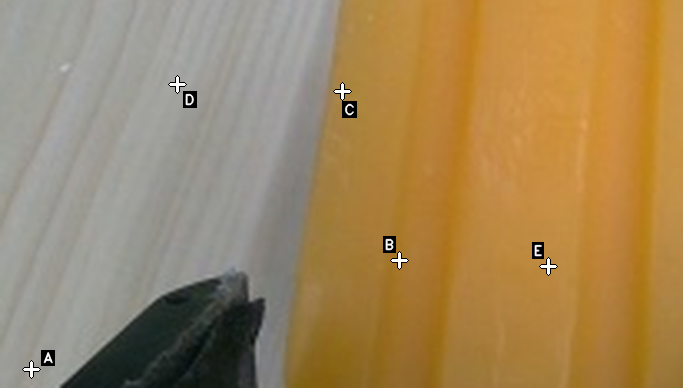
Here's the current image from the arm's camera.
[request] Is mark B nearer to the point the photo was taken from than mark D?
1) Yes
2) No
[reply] 1)
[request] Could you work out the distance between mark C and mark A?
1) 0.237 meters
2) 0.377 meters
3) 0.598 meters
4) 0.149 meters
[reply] 4)
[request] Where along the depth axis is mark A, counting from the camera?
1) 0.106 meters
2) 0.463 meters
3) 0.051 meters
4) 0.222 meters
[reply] 4)
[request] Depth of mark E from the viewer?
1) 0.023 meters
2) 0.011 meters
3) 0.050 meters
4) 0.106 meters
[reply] 4)
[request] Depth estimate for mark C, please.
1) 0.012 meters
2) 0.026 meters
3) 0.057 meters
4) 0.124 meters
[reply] 4)
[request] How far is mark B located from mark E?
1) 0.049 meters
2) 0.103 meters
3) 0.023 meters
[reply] 3)
